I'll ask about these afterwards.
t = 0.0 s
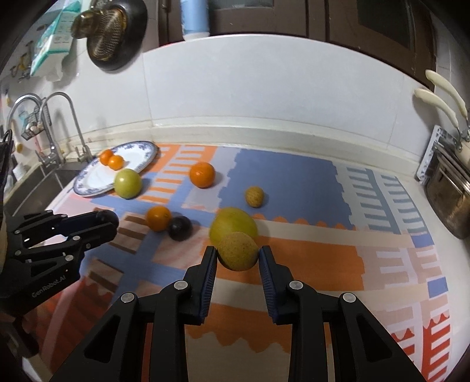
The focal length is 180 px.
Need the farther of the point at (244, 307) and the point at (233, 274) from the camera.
The point at (233, 274)
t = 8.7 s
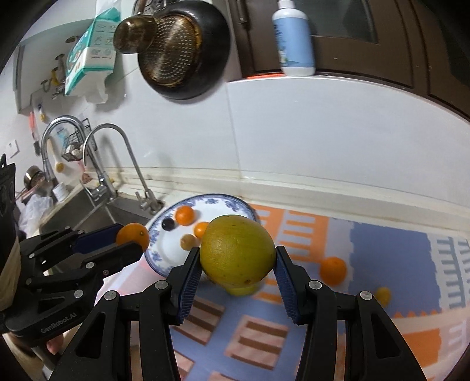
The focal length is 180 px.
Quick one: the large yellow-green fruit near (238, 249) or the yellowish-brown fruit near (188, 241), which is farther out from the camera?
The yellowish-brown fruit
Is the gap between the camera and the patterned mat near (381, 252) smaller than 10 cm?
No
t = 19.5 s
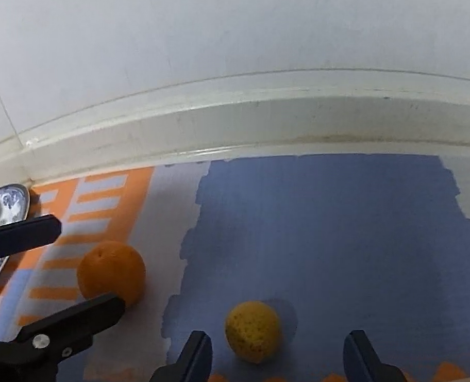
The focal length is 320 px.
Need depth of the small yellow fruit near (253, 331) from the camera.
12.3 cm
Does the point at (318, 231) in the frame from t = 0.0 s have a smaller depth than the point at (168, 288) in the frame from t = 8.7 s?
No
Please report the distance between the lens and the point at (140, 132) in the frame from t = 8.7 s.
43.0 cm
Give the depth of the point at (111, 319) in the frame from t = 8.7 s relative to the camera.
4.7 cm
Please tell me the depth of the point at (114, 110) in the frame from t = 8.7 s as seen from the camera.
41.7 cm
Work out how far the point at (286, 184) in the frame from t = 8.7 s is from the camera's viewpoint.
35.0 cm
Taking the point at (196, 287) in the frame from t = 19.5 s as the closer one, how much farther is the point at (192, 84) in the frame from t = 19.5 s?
9.4 cm
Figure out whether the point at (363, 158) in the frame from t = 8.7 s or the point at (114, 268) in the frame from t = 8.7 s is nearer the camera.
The point at (114, 268) in the frame from t = 8.7 s
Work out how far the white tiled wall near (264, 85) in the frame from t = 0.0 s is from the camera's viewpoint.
30.1 cm
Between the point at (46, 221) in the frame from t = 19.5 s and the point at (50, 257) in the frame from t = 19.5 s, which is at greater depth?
The point at (50, 257) in the frame from t = 19.5 s
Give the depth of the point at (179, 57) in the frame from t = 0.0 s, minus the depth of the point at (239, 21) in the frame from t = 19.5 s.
4.9 cm
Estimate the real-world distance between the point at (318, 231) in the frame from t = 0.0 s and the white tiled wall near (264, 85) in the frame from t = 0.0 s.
28.6 cm
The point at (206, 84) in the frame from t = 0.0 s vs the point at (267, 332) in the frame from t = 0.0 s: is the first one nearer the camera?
No
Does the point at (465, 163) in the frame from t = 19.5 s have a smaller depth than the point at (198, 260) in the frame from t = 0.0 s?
No
